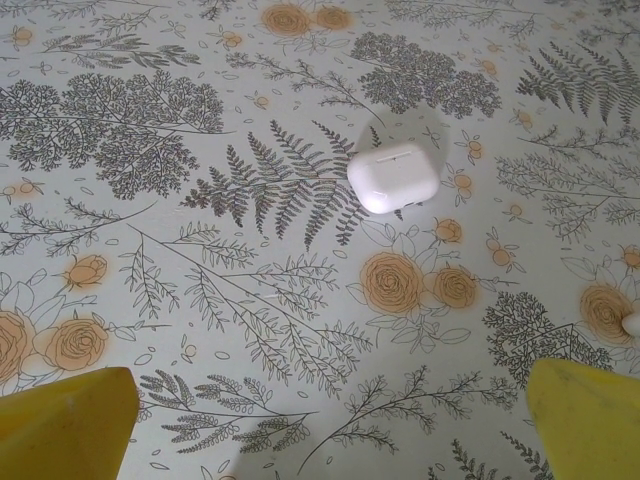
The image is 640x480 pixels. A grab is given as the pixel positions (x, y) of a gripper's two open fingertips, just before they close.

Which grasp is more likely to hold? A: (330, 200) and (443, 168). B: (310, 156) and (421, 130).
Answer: A

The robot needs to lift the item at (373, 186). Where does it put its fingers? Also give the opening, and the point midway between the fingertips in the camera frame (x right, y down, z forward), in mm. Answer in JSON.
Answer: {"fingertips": [[370, 146], [411, 223]], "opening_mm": 64, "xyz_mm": [45, -39, 264]}

